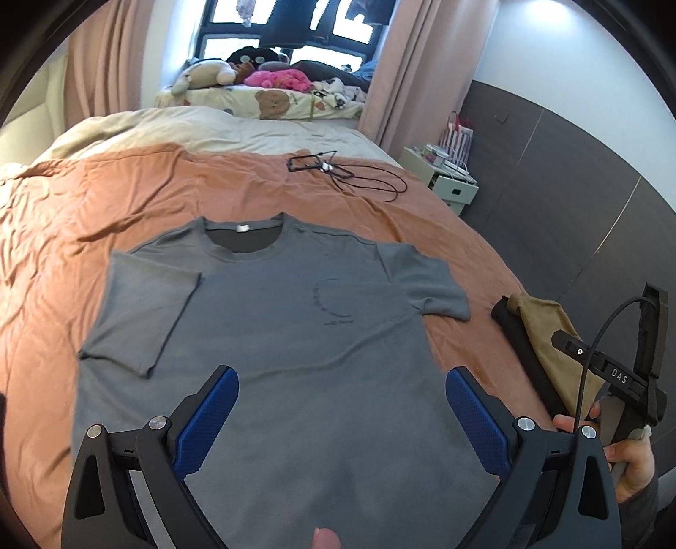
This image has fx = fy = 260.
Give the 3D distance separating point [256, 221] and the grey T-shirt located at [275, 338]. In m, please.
0.263
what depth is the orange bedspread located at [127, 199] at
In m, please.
0.447
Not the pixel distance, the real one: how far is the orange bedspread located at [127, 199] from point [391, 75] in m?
1.385
